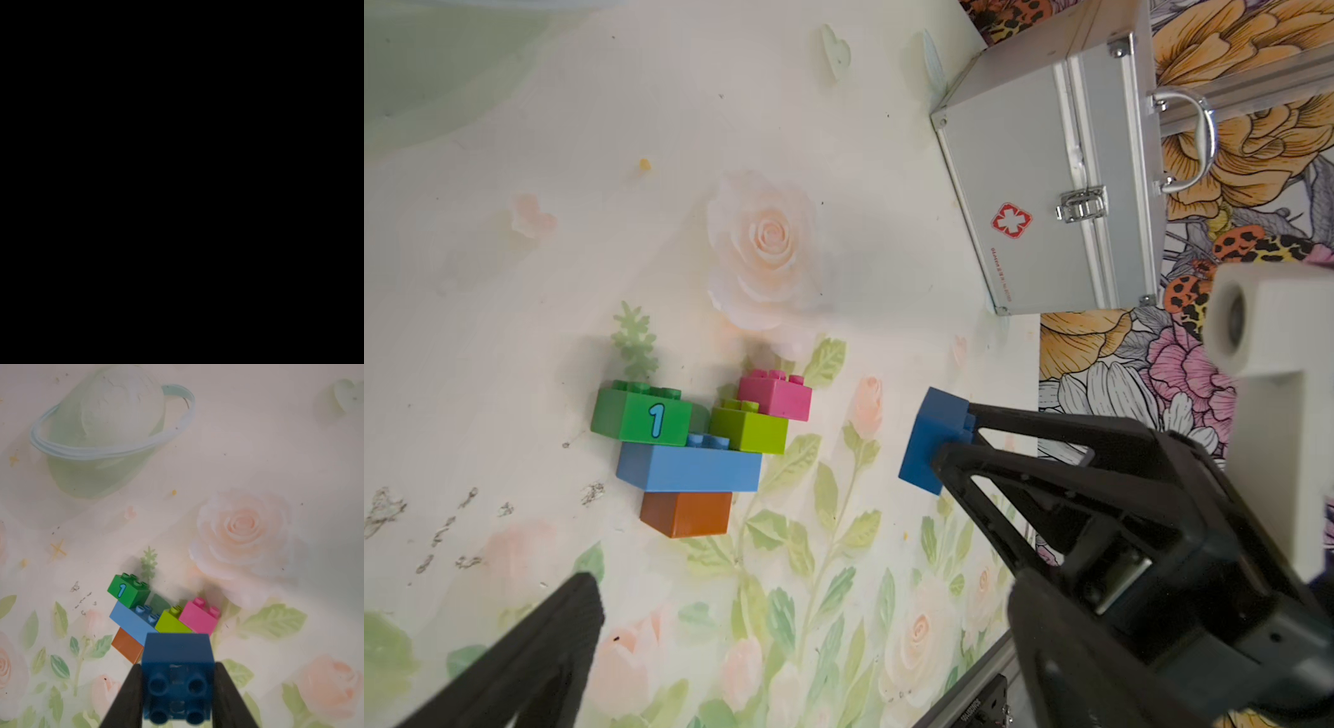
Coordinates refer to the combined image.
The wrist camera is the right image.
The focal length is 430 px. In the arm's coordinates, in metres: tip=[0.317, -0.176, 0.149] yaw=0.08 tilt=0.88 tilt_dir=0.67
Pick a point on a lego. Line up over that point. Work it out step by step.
Lego: at (687, 466)
Where the gripper would land: (585, 467)
Gap right in the image ≈ 0.034 m
Gap up in the image ≈ -0.001 m
Image right, in the arm's axes = (cos(yaw), sin(yaw)) = (cos(0.08), sin(0.08)) = (0.997, 0.080)
Image up, in the arm's axes = (-sin(yaw), cos(yaw)) = (-0.080, 0.997)
Move = gap right × image right + gap up × image up = 0.034 × (0.997, 0.080) + (-0.001) × (-0.080, 0.997) = (0.034, 0.002) m
Target = tip + move = (0.317, -0.176) + (0.034, 0.002) = (0.351, -0.174) m
Distance to move = √(0.034² + 0.002²) = 0.034 m
Lined up already (within 0.02 m)? 0.034 ≥ 0.02, so no
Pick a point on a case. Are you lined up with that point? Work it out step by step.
Case: at (1023, 151)
Where the gripper would land: (585, 467)
Gap right in the image ≈ 0.373 m
Gap up in the image ≈ 0.224 m
Image right, in the arm's axes = (cos(yaw), sin(yaw)) = (cos(0.08), sin(0.08)) = (0.997, 0.080)
Image up, in the arm's axes = (-sin(yaw), cos(yaw)) = (-0.080, 0.997)
Move = gap right × image right + gap up × image up = 0.373 × (0.997, 0.080) + 0.224 × (-0.080, 0.997) = (0.354, 0.253) m
Target = tip + move = (0.317, -0.176) + (0.354, 0.253) = (0.671, 0.077) m
Distance to move = √(0.354² + 0.253²) = 0.435 m
Lined up (within 0.02 m)? 0.435 ≥ 0.02, so no
